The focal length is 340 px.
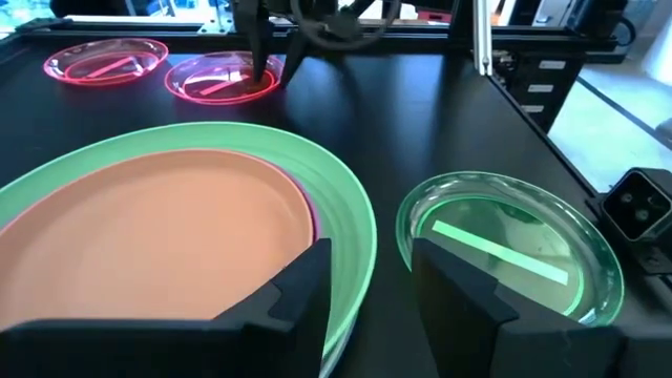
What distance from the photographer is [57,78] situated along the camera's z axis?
44.1cm

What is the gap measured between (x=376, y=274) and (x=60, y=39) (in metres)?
0.647

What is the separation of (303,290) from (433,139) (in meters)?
0.342

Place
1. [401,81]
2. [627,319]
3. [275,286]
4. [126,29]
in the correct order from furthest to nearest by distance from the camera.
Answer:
[126,29], [401,81], [627,319], [275,286]

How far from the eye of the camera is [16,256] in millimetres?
205

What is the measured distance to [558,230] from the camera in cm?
27.4

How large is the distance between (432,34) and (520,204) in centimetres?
41.7

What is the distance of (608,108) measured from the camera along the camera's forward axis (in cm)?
193.0

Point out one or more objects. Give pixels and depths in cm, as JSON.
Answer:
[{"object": "orange plate", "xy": [147, 242], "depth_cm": 24.1}]

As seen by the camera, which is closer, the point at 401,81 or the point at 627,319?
the point at 627,319

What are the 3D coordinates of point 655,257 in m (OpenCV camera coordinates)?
(0.236, 0.049, 0.250)

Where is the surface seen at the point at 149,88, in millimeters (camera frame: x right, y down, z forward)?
(-251, -138, 448)

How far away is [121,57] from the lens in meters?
0.507

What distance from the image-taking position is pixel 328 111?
418 mm

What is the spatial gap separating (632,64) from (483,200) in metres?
3.035

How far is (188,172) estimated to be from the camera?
0.273 m

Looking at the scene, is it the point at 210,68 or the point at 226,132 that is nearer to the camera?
the point at 226,132

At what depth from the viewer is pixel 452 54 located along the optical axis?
0.572 meters
